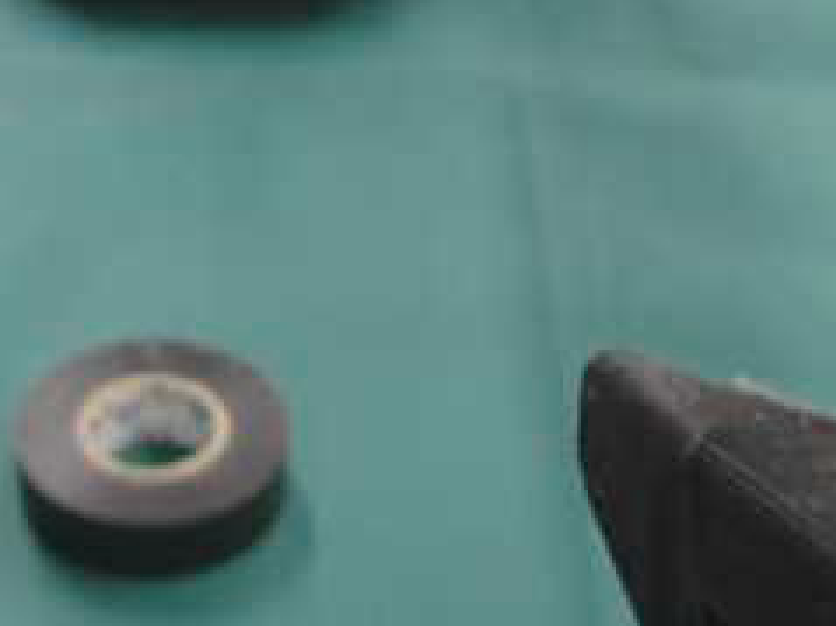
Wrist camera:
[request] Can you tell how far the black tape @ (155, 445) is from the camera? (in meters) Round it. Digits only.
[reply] 0.55
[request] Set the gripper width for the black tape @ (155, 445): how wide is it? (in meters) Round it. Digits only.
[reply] 0.06
